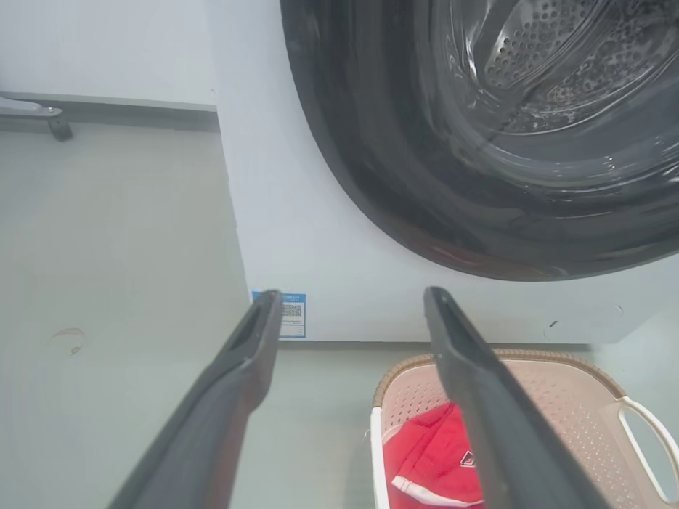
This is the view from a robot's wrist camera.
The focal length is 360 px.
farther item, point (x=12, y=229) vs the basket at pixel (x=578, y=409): point (x=12, y=229)
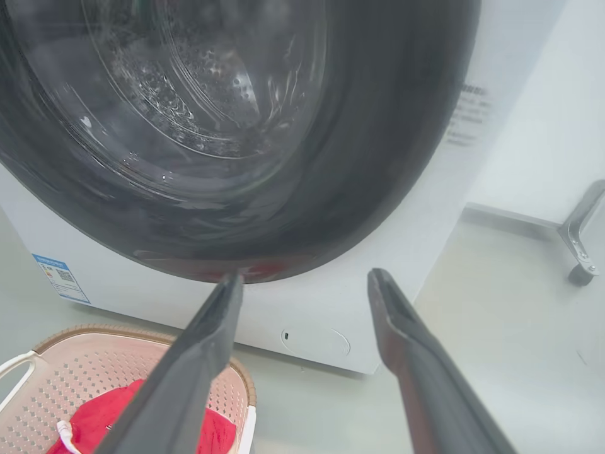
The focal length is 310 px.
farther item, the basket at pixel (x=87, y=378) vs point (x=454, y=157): basket at pixel (x=87, y=378)
